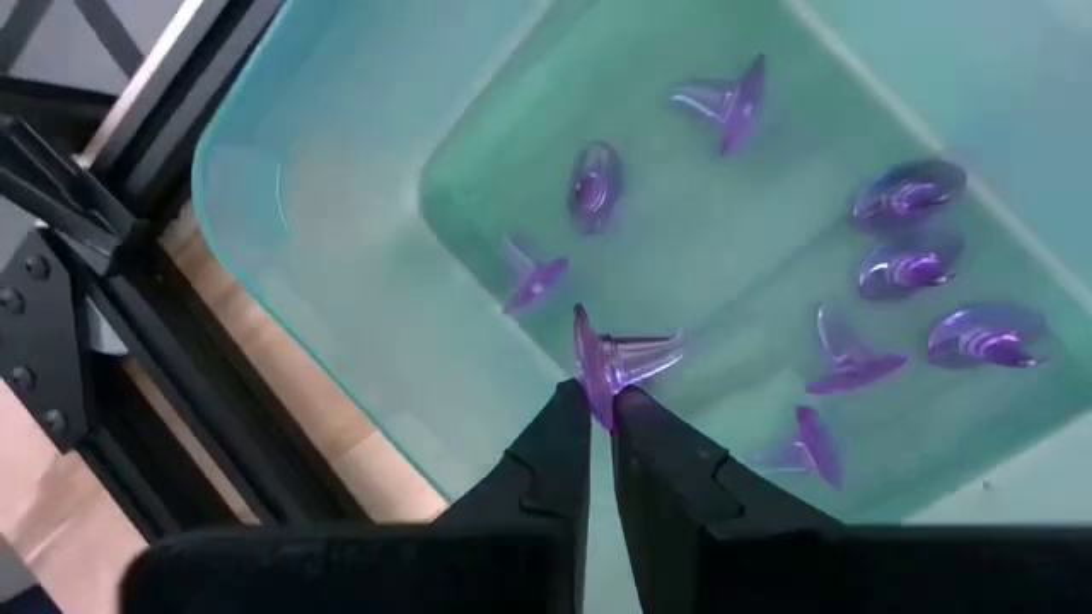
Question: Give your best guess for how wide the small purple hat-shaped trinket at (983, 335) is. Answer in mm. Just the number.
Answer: 15

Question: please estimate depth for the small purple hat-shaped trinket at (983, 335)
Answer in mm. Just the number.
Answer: 133

